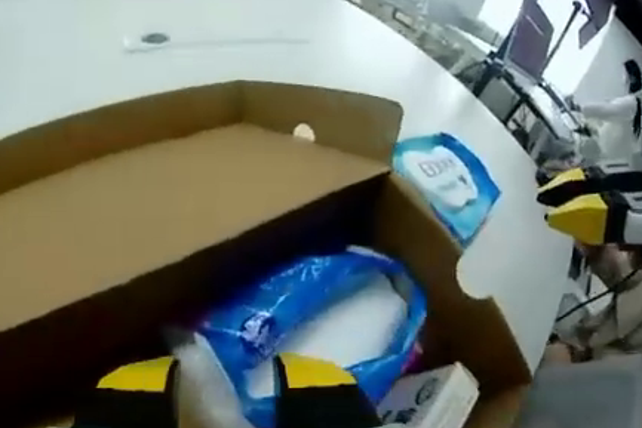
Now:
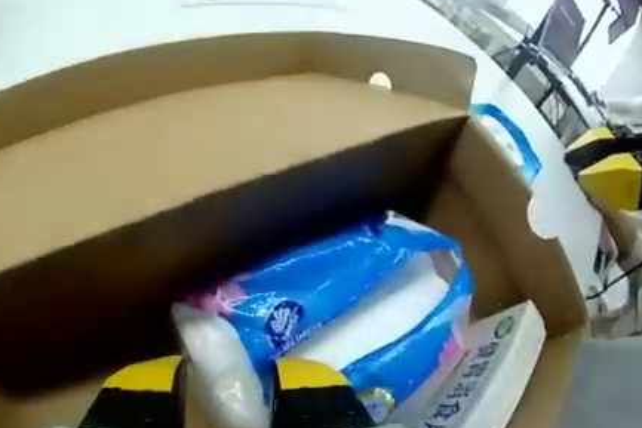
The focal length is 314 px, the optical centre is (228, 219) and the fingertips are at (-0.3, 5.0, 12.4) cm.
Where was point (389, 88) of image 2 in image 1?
[312, 140]
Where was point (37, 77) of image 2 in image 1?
out of view
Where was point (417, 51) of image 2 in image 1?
[340, 100]
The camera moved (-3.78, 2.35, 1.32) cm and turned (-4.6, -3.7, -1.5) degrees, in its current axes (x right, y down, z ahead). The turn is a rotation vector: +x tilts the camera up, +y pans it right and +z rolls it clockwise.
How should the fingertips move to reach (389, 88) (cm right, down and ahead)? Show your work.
Same point in image 1: (312, 140)
Lens distortion: too large to triangulate
Depth by eye ≈ 19.0 cm
Right of the camera ≈ 11.6 cm
Down from the camera ≈ -9.5 cm
From the fingertips = (right, down, depth) - fingertips = (11.6, -9.5, 19.0) - (-0.3, 5.0, 12.4) = (11.9, -14.5, 6.6) cm
Would the fingertips close on that exact spot? no
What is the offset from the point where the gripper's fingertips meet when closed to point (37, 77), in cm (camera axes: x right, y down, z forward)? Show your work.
Same point in image 1: out of view, so can't triangulate
Depth by eye ≈ 16.2 cm
Right of the camera ≈ -12.4 cm
Down from the camera ≈ -9.3 cm
From the fingertips = (right, down, depth) - fingertips = (-12.4, -9.3, 16.2) - (-0.3, 5.0, 12.4) = (-12.1, -14.3, 3.8) cm
Would the fingertips close on that exact spot? no
